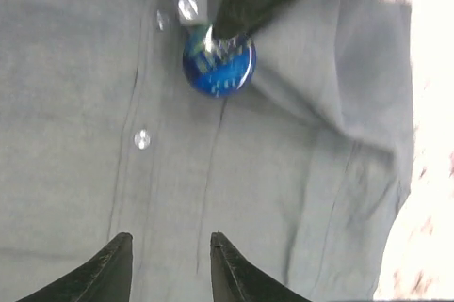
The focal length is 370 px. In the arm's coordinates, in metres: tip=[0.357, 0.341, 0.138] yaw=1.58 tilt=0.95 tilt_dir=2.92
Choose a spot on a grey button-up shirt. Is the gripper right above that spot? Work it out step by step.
Grey button-up shirt: pixel (16, 170)
Spot straight below the gripper: (127, 230)
Error right in the image ≈ -0.072 m
Error up in the image ≈ 0.041 m
Image right, in the arm's axes = (cos(yaw), sin(yaw)) = (cos(1.58), sin(1.58)) = (-0.009, 1.000)
Image up, in the arm's axes = (-sin(yaw), cos(yaw)) = (-1.000, -0.009)
Move = error right × image right + error up × image up = -0.072 × (-0.009, 1.000) + 0.041 × (-1.000, -0.009) = (-0.040, -0.072) m
Goal = tip + move = (0.357, 0.341) + (-0.040, -0.072) = (0.317, 0.269) m
Length of the move = √((-0.040)² + (-0.072)²) = 0.082 m
Lined up (within 0.02 m)? 0.082 ≥ 0.02, so no
